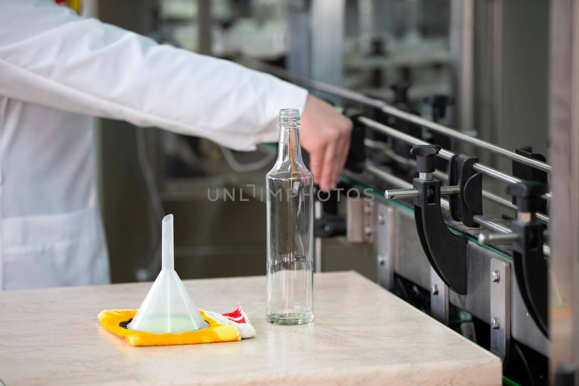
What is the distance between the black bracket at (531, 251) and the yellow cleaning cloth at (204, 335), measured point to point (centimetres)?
42.6 centimetres
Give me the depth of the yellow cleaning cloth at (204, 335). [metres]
1.262 metres
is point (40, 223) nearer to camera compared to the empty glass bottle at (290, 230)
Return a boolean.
false
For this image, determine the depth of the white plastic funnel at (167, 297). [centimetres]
127.0 centimetres
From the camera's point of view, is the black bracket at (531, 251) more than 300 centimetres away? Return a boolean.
false
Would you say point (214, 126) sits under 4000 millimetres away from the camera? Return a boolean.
true
